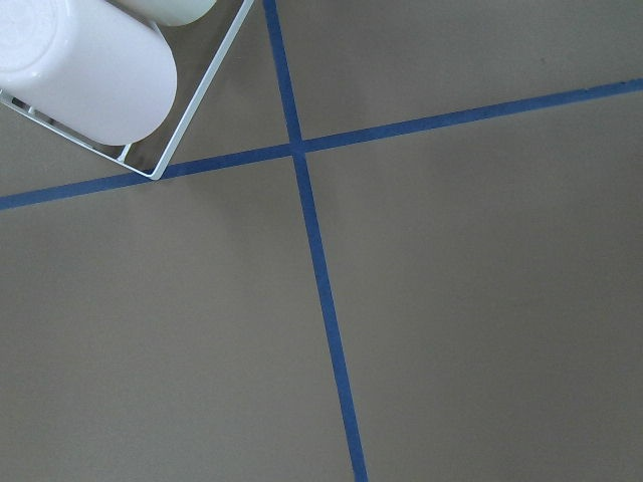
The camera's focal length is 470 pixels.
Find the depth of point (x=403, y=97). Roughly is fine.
Around 0.37 m
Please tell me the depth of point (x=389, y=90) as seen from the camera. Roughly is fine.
Around 0.37 m
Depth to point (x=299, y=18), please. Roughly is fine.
Around 0.37 m
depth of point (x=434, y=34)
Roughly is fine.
Around 0.37 m
